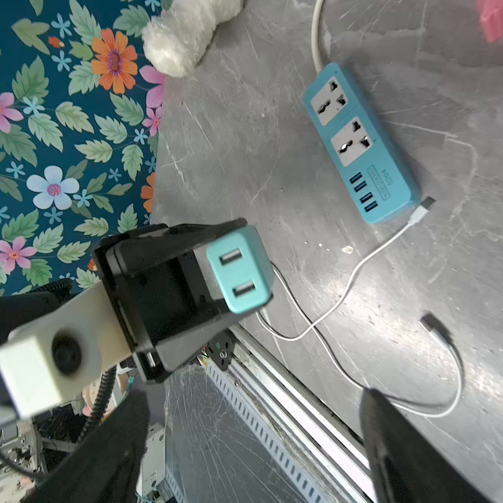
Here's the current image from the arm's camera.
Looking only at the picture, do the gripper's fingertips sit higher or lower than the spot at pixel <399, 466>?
The gripper's fingertips are higher in the picture.

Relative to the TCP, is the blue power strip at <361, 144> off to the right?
yes

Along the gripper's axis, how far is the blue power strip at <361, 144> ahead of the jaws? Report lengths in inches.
Something like 9 in.

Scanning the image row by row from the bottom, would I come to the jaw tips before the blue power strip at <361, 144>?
Yes.

